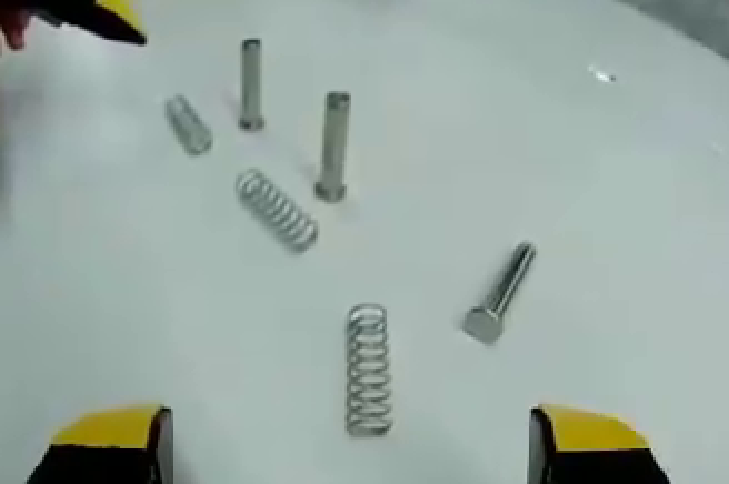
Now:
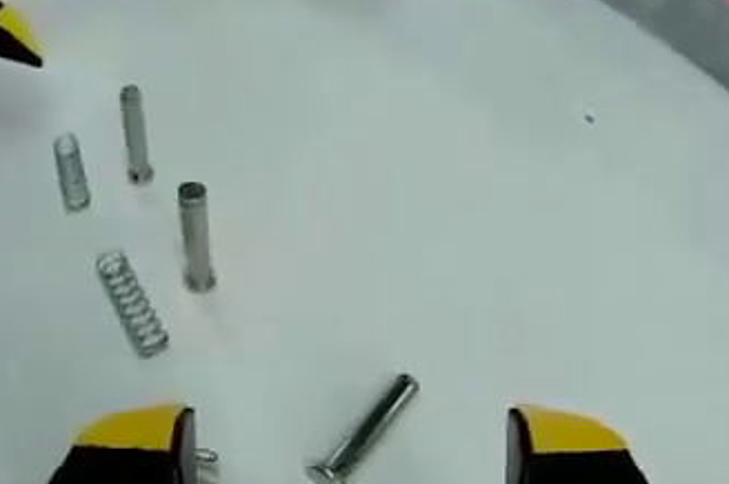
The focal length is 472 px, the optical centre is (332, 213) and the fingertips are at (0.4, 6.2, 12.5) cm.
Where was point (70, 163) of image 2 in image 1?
[185, 117]
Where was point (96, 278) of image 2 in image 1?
[236, 199]
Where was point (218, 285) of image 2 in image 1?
[346, 196]
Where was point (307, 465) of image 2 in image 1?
[468, 312]
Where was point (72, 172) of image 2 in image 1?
[189, 122]
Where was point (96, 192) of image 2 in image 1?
[217, 135]
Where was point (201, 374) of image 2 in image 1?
[349, 260]
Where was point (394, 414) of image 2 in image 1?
[521, 274]
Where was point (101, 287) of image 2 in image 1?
[240, 206]
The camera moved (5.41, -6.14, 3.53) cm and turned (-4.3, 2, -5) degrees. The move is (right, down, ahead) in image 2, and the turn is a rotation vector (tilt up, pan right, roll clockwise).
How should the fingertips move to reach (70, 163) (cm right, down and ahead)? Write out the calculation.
Same point in image 1: (185, 117)
Lens distortion: too large to triangulate
Depth by eye: about 24.9 cm
Right of the camera: about -15.6 cm
Down from the camera: about -3.0 cm
Offset = (right, down, depth) - fingertips = (-15.6, -3.0, 24.9) - (0.4, 6.2, 12.5) = (-16.0, -9.2, 12.4) cm
Between the fingers? no
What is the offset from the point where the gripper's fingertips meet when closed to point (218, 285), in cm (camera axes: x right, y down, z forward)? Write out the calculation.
Same point in image 1: (346, 196)
Lens distortion: small
Corrected for the turn = (346, 196) rotated by (4.3, -2, 5) degrees = (333, 161)
Shift in y = 161 - 285 = -124 px
Pixels from centre = 161 - 213 = -52 px
Depth = (focal length * move down - pixels from centre * move ahead) / shift = (472 * (-6.14) - (-52) * 3.53) / (-124) = (-2898.08 - (-183.56)) / (-124) = -2714.52 / (-124) = 21.9 cm
Right of the camera: about -5.4 cm
Down from the camera: about 3.5 cm
Offset = (right, down, depth) - fingertips = (-5.4, 3.5, 21.9) - (0.4, 6.2, 12.5) = (-5.8, -2.7, 9.4) cm
Between the fingers? no
